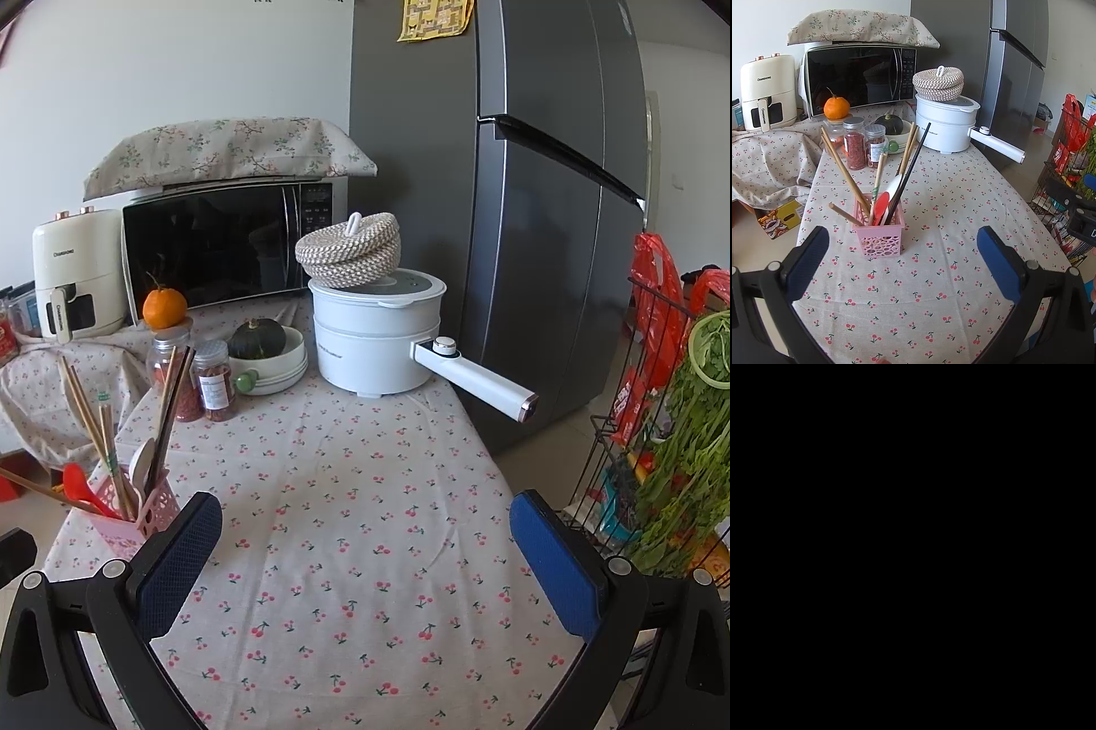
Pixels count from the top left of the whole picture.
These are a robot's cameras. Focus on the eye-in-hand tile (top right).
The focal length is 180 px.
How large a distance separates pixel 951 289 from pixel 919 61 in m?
1.021

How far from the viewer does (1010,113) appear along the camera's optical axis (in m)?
0.750

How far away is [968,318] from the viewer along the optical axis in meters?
0.215

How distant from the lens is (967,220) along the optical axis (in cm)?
39.3

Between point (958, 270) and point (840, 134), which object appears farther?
point (840, 134)

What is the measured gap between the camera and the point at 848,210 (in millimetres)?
382

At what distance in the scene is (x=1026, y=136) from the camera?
1139 millimetres

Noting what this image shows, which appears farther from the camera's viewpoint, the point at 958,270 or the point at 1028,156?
the point at 1028,156

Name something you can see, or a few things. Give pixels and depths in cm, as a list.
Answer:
- table (953, 198): 44.9 cm
- pink basket (878, 237): 26.4 cm
- white spoon (892, 184): 26.6 cm
- red spoon (879, 206): 19.2 cm

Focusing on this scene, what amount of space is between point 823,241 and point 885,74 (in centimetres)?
68.3

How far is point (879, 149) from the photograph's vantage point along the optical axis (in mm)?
479

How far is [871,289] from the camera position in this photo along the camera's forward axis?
25.1 cm

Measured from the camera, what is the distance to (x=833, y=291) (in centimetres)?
23.4

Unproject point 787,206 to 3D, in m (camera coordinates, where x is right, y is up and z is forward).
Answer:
(-0.508, -0.102, 0.579)

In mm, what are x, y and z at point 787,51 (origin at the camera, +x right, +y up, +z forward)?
(-583, 617, 495)

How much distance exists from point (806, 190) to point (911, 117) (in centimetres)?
58.9

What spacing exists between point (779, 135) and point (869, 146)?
1.199 ft
